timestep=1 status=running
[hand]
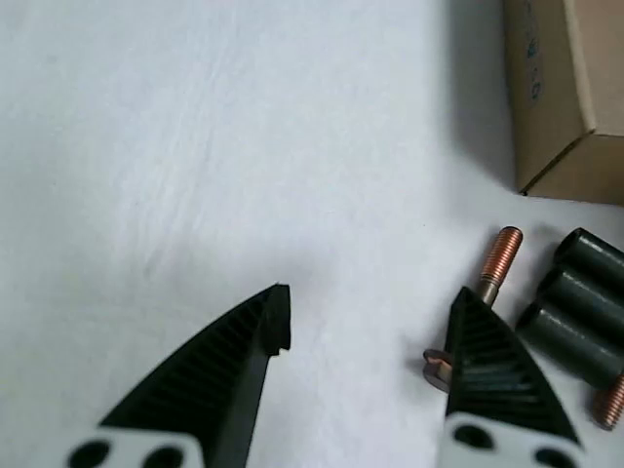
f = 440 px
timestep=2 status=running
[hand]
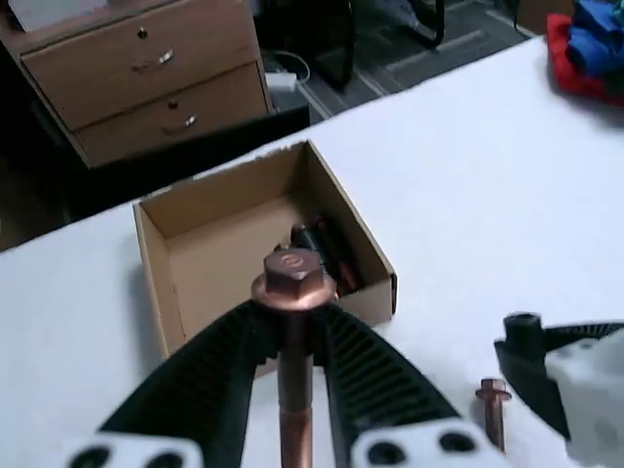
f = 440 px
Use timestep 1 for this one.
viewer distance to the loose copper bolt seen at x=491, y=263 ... 0.189 m
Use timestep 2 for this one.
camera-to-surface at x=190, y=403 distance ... 0.087 m
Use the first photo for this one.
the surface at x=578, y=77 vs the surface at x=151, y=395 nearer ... the surface at x=151, y=395
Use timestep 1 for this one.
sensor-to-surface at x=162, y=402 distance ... 0.086 m
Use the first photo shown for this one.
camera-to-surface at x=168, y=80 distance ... 0.224 m
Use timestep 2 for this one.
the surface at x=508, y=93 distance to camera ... 0.529 m
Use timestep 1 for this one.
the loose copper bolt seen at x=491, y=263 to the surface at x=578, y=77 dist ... 0.079 m
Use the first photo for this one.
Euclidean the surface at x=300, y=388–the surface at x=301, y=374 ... 0.005 m
